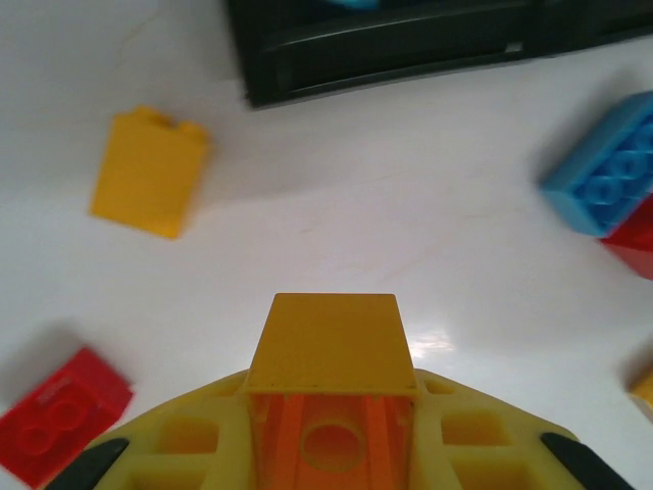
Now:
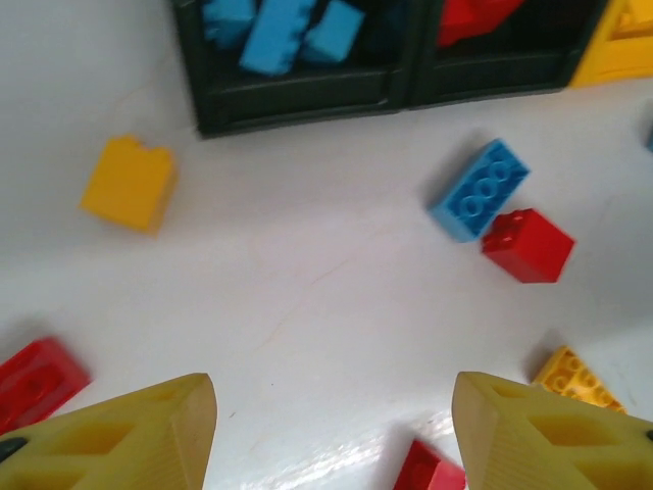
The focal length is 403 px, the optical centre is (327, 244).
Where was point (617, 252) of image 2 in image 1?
out of view
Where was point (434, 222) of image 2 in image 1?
[544, 203]
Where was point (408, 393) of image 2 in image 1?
hidden
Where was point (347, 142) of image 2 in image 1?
[443, 95]
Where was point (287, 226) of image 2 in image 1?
[359, 212]
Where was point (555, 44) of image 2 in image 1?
out of view
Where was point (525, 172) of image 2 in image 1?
out of view
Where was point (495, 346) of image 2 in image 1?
[595, 350]
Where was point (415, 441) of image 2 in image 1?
hidden
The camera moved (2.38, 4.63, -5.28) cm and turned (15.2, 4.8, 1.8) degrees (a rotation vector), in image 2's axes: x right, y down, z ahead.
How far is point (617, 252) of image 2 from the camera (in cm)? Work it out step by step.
Same point in image 1: out of view, so can't triangulate
Depth by eye ≈ 29.9 cm
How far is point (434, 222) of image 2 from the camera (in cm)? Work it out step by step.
Same point in image 1: (544, 203)
Lens distortion: small
Without the rotation = (544, 203) rotated by (-15.2, -4.8, -1.8) degrees = (504, 304)
Shift in y = 304 − 222 = 82 px
Pixels from centre = 304 − 244 = 60 px
Depth = (focal length × move down − pixels from centre × move ahead) / shift = (403 × 4.63 − 60 × (-5.28)) / 82 = (1865.89 − (-316.8)) / 82 = 2182.69 / 82 = 26.6 cm
